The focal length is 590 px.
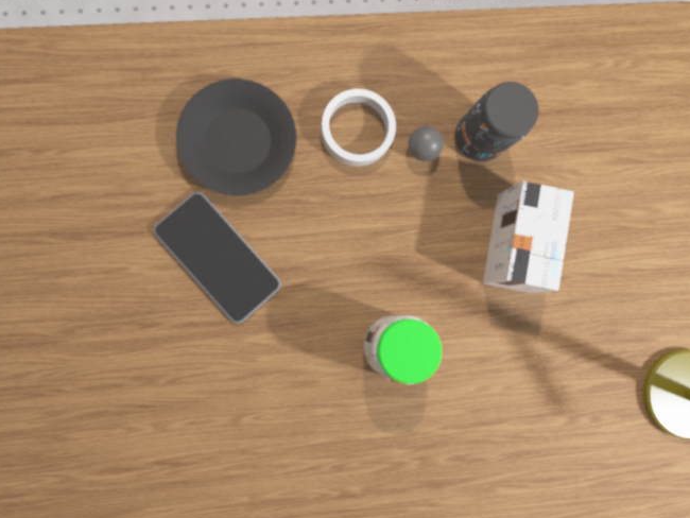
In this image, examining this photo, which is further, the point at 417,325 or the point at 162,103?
the point at 162,103

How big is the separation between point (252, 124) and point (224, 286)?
20.6 cm

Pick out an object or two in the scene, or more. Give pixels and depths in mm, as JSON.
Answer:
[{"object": "box", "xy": [529, 238], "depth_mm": 682}, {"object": "ball", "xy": [426, 143], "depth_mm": 719}, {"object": "jar", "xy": [402, 349], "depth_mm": 639}]

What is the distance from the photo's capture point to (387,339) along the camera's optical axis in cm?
63.8

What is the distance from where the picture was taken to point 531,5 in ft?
5.349

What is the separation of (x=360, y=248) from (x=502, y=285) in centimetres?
18.2

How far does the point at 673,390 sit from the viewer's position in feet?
2.480

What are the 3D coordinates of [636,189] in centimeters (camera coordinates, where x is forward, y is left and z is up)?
(79.0, -38.7, 9.2)

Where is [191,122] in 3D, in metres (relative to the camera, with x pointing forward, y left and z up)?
(0.720, 0.190, 0.169)

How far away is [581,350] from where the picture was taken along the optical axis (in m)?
0.762

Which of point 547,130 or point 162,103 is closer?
point 162,103

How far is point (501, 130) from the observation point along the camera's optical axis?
2.164 ft

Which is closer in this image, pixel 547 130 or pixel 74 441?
pixel 74 441

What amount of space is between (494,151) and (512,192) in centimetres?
5.5

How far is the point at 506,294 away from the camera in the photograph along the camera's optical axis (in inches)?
29.84

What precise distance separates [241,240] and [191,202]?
77mm

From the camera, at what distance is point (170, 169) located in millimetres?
726

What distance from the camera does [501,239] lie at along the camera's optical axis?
28.36 inches
